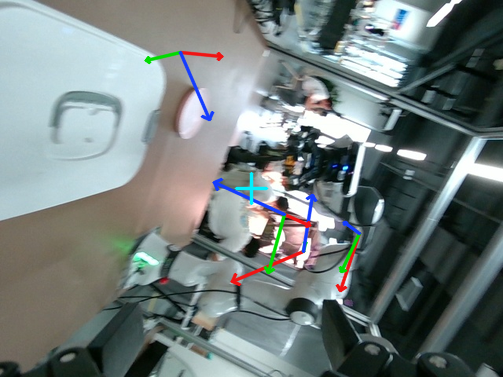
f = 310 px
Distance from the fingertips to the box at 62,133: 13.0 in.
